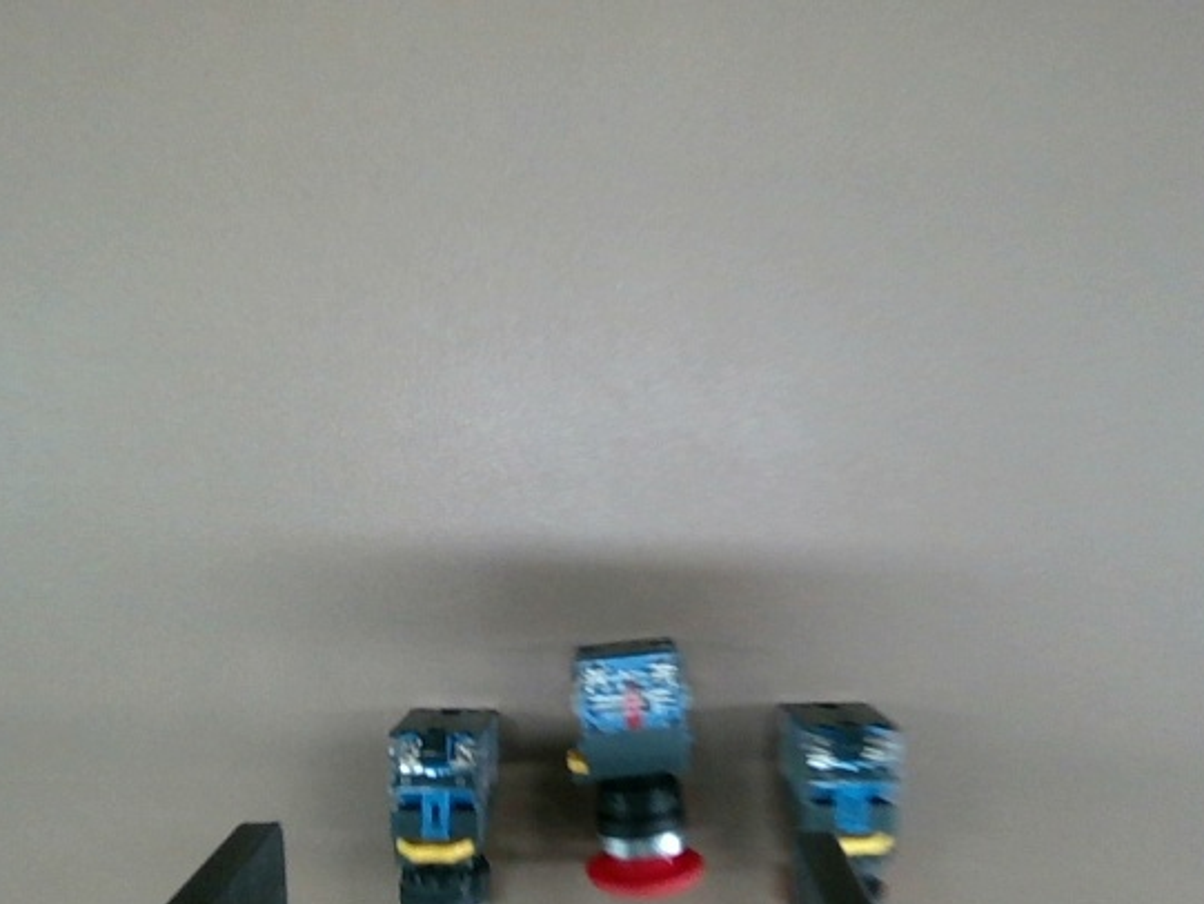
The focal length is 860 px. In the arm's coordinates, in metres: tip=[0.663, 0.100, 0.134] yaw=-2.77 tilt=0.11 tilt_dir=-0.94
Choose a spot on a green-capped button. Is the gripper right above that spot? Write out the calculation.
Green-capped button: pixel (441, 840)
Where the gripper would land: (573, 725)
Gap right in the picture ≈ -0.041 m
Gap up in the picture ≈ -0.034 m
Picture right, in the arm's axes = (cos(yaw), sin(yaw)) = (cos(-2.77), sin(-2.77)) = (-0.932, -0.363)
Picture up, in the arm's axes = (-sin(yaw), cos(yaw)) = (0.363, -0.932)
Move = gap right × picture right + gap up × picture up = -0.041 × (-0.932, -0.363) + (-0.034) × (0.363, -0.932) = (0.026, 0.047) m
New position = tip + move = (0.663, 0.100) + (0.026, 0.047) = (0.689, 0.147) m
Length of the move = √(0.026² + 0.047²) = 0.054 m
Lined up (within 0.02 m)? 0.054 ≥ 0.02, so no
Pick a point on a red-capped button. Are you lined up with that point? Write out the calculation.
Red-capped button: pixel (635, 780)
Where the gripper would land: (573, 725)
Gap right in the picture ≈ 0.019 m
Gap up in the picture ≈ -0.019 m
Picture right, in the arm's axes = (cos(yaw), sin(yaw)) = (cos(-2.77), sin(-2.77)) = (-0.932, -0.363)
Picture up, in the arm's axes = (-sin(yaw), cos(yaw)) = (0.363, -0.932)
Move = gap right × picture right + gap up × picture up = 0.019 × (-0.932, -0.363) + (-0.019) × (0.363, -0.932) = (-0.025, 0.011) m
New position = tip + move = (0.663, 0.100) + (-0.025, 0.011) = (0.638, 0.111) m
Length of the move = √((-0.025)² + 0.011²) = 0.027 m
Lined up (within 0.02 m)? 0.027 ≥ 0.02, so no
